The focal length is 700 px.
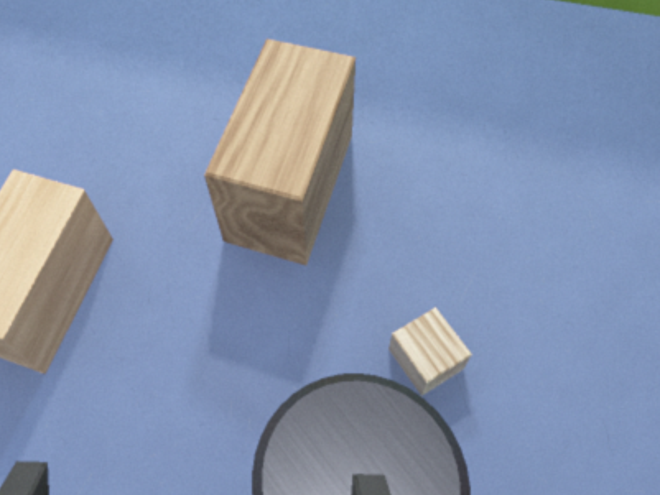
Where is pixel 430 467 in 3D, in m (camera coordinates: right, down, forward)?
(0.033, 0.074, 0.248)

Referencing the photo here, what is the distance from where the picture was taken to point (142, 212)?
1.365 ft

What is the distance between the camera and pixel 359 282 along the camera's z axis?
39.7cm

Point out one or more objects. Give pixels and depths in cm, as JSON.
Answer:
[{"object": "block", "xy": [428, 351], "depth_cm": 35.4}, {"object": "can", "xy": [348, 443], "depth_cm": 25.1}]

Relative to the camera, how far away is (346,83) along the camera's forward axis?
0.365m

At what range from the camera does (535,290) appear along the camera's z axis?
39.6 cm

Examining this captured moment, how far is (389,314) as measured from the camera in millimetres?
389

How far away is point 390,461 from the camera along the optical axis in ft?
0.817

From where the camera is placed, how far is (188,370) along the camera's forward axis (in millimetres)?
374

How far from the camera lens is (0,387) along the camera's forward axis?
36.9cm

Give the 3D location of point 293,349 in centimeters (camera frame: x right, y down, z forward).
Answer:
(-2.0, 5.4, 38.0)
